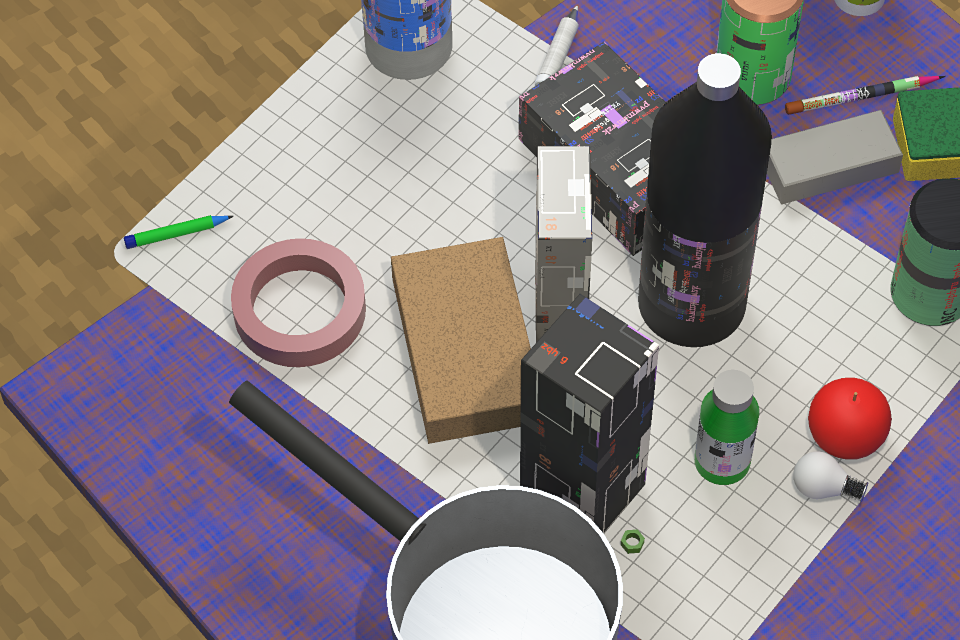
**Question:** Looking at this photo, what's the depth of the bulb @ 825,478?
[A] 191 cm [B] 298 cm [C] 123 cm
**Answer:** [A] 191 cm

**Question:** Give the depth of the spot at pixel 36,162 relative to the camera.
[A] 1217 cm [B] 151 cm [C] 302 cm [D] 607 cm
**Answer:** [C] 302 cm

**Question:** does the camera sit more than 88 cm from the marker @ 559,46
[A] Yes [B] No
**Answer:** [A] Yes

**Question:** If I'm looking through this camera, how far away is the box @ 562,231?
[A] 98 cm [B] 186 cm [C] 352 cm [D] 52 cm
**Answer:** [B] 186 cm

**Question:** depth of the spot at pixel 759,98
[A] 212 cm [B] 432 cm
**Answer:** [A] 212 cm

